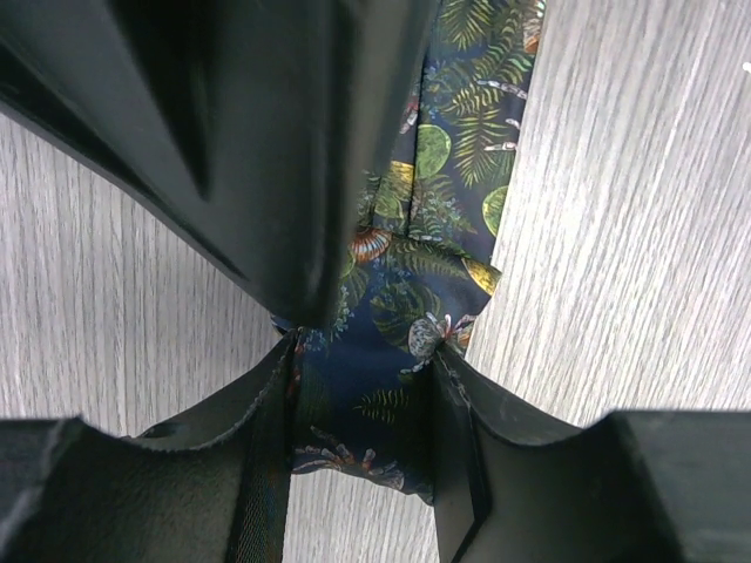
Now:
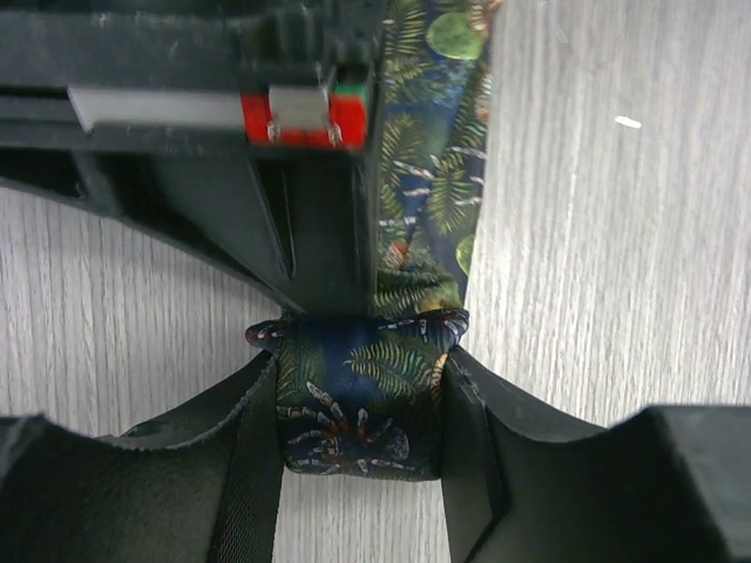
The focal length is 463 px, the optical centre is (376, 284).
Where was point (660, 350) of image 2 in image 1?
[724, 338]
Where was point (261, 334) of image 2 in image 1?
moved
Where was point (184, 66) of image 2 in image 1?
out of view
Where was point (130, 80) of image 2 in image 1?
out of view
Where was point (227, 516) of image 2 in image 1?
on the gripper
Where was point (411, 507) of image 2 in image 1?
hidden
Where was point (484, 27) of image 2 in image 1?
out of view
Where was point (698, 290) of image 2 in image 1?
out of view
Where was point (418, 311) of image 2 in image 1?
moved
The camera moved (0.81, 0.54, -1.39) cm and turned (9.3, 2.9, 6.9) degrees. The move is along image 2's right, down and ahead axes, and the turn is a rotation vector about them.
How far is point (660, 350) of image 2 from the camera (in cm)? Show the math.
In image 1: (724, 338)
Lens distortion: small
Without the rotation = (724, 338) rotated by (-9.3, -2.9, -6.9) degrees = (705, 372)
Disparity in x = 705 - 660 = 45 px
Pixels from centre = 705 - 376 = 329 px
Depth = (focal length · move right - pixels from centre · move ahead) / disparity = (463 · 0.81 - 329 · (-1.39)) / 45 = (375.03 - (-457.31)) / 45 = 832.34 / 45 = 18.5 cm
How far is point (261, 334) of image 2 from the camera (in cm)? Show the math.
In image 1: it moved, so can't triangulate
Estimated depth ≈ 13.2 cm
